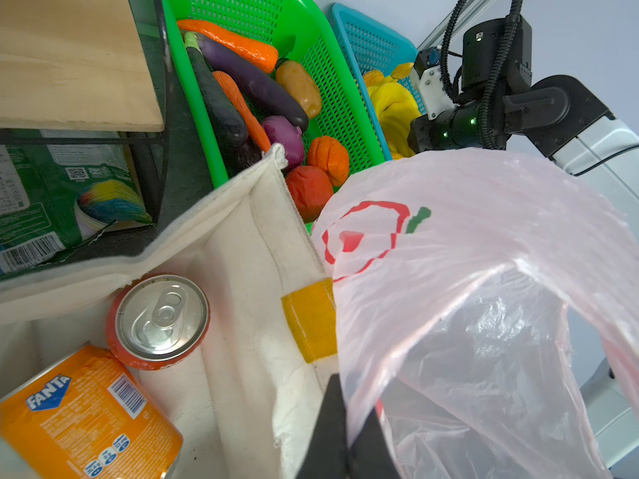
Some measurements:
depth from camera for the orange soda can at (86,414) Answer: 19.7 cm
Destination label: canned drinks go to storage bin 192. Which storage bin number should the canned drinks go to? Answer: Bin 192
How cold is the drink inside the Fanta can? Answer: I can't tell the drink's temperature from a photo.
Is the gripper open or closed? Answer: The gripper looks closed, with its dark fingers together at the edge of the plastic bag.
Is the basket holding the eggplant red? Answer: No, that basket is green.
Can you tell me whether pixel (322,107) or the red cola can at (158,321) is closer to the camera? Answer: the red cola can at (158,321)
